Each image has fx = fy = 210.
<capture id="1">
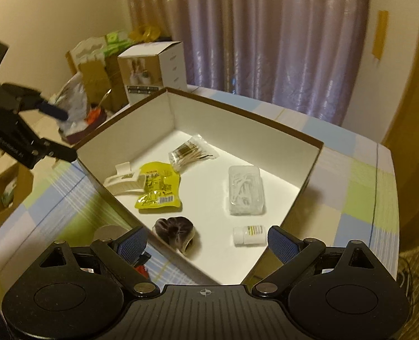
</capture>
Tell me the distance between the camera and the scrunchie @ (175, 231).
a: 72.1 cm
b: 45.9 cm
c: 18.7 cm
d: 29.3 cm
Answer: d
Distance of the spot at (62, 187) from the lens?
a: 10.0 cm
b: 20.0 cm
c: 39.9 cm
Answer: c
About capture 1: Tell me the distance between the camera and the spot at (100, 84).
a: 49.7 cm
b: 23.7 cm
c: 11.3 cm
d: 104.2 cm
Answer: d
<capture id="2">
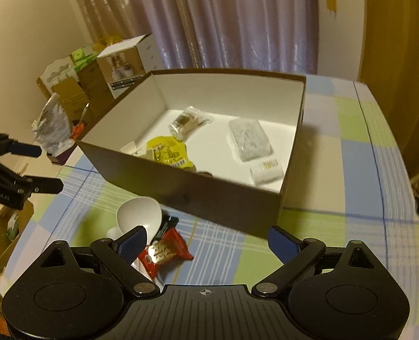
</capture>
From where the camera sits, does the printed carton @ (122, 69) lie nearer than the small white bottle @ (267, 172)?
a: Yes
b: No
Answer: b
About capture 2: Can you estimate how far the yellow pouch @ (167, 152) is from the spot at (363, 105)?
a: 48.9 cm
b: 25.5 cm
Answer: a
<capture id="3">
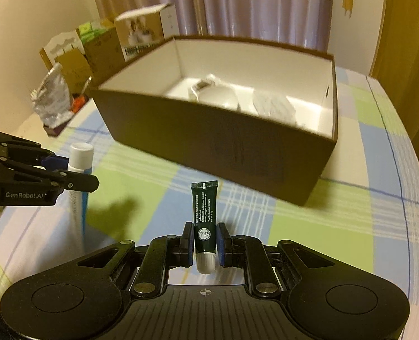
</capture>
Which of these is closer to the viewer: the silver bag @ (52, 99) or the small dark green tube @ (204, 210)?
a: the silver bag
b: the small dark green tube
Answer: b
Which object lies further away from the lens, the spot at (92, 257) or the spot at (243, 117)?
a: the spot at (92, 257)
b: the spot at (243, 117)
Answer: b
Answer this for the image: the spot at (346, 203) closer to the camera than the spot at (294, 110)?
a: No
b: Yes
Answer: b
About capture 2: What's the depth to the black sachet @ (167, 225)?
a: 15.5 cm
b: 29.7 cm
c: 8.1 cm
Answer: b
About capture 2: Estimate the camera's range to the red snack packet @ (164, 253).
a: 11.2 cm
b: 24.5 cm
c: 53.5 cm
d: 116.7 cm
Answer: b
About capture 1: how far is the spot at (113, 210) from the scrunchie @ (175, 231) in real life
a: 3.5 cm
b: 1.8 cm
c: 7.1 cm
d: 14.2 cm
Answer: d
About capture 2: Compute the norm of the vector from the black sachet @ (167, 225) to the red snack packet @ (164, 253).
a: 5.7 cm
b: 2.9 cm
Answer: a
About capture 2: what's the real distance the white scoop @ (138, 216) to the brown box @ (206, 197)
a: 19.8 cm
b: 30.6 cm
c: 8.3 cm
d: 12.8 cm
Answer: d
